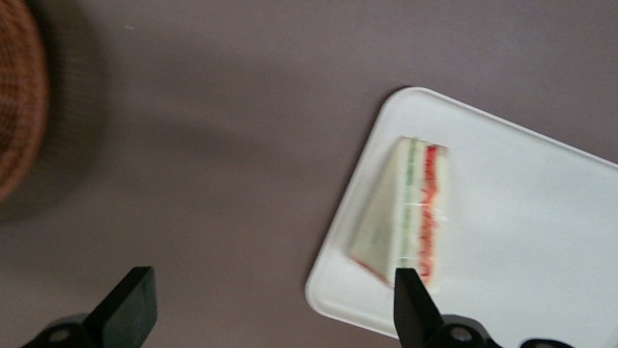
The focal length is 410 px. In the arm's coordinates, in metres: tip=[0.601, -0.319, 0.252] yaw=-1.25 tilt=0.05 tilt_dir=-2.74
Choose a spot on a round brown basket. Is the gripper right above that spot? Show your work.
Round brown basket: at (8, 74)
Where the gripper would land: (293, 142)
Offset right in the picture ≈ -0.263 m
Offset up in the picture ≈ 0.072 m
Picture right, in the arm's axes = (cos(yaw), sin(yaw)) = (cos(-1.25), sin(-1.25)) = (0.315, -0.949)
Picture up, in the arm's axes = (-sin(yaw), cos(yaw)) = (0.949, 0.315)
Move = offset right × picture right + offset up × picture up = -0.263 × (0.315, -0.949) + 0.072 × (0.949, 0.315) = (-0.015, 0.272) m
Target = tip + move = (0.601, -0.319) + (-0.015, 0.272) = (0.586, -0.047) m
Distance to move = √((-0.015)² + 0.272²) = 0.272 m
Lined up (within 0.02 m)? 0.272 ≥ 0.02, so no
